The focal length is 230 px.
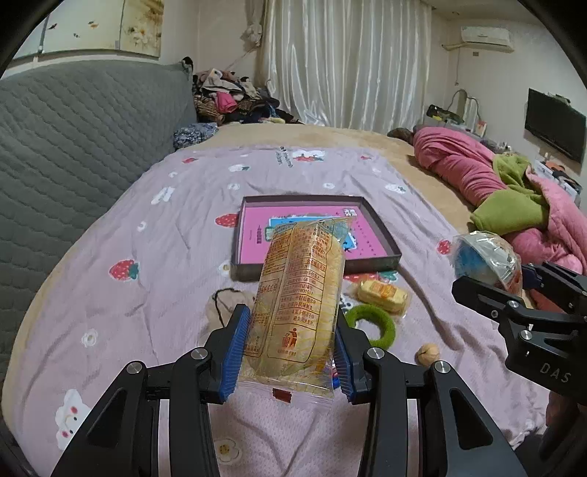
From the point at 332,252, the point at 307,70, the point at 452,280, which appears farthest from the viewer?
the point at 307,70

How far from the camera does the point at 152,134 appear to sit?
2.770 feet

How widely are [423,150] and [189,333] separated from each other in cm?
111.9

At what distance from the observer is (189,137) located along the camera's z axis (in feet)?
3.541

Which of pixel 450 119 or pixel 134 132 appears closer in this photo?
pixel 134 132

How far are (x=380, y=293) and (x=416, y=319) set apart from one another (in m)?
0.078

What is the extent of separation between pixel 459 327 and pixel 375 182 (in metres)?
0.541

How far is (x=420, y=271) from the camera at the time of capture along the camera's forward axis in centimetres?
39.1

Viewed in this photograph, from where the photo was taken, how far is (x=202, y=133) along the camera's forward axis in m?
1.105

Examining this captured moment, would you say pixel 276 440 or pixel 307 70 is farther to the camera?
pixel 307 70

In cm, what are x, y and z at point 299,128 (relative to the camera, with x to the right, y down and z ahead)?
(6.0, -84.2, 139.1)

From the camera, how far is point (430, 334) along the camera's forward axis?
0.940 feet

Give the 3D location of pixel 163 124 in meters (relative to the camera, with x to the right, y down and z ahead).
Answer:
(-0.683, -0.682, 0.941)

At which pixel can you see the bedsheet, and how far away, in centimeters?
(146,227), 45.7 centimeters

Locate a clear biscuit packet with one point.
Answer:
(298,294)

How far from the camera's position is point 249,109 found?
5.336ft

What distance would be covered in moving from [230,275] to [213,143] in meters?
0.986

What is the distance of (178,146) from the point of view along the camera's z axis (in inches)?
42.43

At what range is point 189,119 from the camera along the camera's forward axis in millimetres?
1272
